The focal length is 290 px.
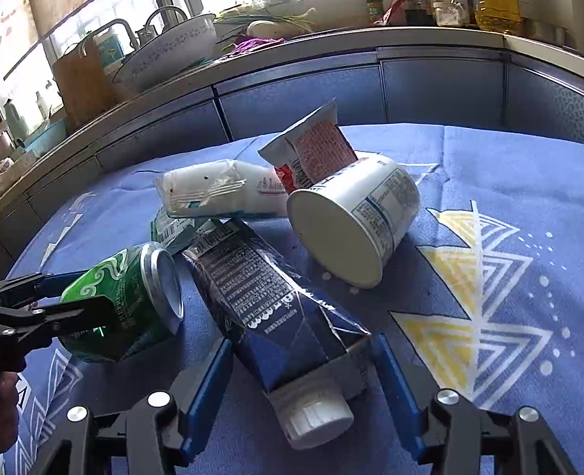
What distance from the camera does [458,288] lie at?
0.14 m

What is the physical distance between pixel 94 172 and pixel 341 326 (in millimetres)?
843

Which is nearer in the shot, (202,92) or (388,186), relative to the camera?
(388,186)

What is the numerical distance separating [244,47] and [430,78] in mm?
496

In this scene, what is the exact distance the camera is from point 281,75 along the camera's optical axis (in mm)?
586

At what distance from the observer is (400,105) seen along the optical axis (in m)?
0.63

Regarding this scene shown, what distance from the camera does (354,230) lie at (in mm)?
138

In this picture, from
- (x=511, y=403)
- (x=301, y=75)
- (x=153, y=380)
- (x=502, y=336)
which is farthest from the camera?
(x=301, y=75)

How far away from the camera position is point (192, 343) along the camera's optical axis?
0.586ft

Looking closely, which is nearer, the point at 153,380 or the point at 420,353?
the point at 420,353

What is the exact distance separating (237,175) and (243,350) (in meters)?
0.10

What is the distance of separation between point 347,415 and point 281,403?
0.03 m

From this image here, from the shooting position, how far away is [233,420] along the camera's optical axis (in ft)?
0.44

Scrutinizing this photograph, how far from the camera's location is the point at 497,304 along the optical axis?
126 mm

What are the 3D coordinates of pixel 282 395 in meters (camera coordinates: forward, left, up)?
(0.097, 0.004, -0.058)

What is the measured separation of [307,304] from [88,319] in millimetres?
126

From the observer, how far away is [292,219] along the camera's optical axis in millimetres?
179

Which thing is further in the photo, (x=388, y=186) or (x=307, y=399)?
(x=388, y=186)

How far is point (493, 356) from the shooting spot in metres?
0.11

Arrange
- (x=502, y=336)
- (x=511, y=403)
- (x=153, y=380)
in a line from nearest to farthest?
(x=511, y=403), (x=502, y=336), (x=153, y=380)

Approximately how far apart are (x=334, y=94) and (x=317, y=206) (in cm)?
57.4

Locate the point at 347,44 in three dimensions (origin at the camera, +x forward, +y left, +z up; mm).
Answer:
(542, -117, 434)

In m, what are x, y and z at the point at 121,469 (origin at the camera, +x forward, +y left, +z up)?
(0.118, 0.113, -0.143)
